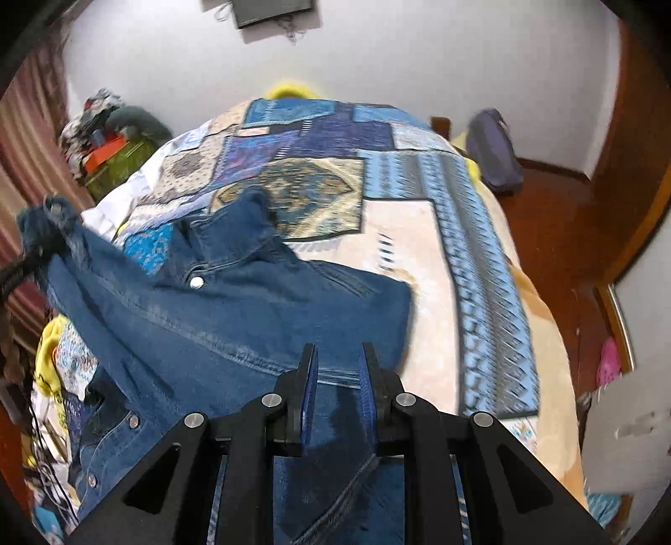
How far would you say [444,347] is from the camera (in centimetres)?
19.7

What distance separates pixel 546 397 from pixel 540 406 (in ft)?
0.048

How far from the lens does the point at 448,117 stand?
45.82 inches

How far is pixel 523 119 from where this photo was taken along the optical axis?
40.44 inches

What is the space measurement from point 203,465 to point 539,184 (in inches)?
73.73

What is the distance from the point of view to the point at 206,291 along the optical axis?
29.6 centimetres

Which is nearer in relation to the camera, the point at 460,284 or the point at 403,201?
the point at 460,284

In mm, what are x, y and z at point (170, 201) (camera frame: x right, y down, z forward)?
(-400, -192, 496)

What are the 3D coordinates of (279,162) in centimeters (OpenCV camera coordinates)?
(-10.0, -20.5, 39.5)

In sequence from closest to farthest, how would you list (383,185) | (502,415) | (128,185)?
(502,415) → (383,185) → (128,185)

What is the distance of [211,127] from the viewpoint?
60.5 centimetres

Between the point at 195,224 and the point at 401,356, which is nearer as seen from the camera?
the point at 401,356

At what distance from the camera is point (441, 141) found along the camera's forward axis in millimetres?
424

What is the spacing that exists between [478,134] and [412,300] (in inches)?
53.66

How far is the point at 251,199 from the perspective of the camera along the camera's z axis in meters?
0.288

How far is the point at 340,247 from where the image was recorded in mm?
285

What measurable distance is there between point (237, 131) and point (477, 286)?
66.9 centimetres

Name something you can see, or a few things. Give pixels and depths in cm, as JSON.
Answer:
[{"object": "metal snap button", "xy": [196, 282], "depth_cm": 30.8}]
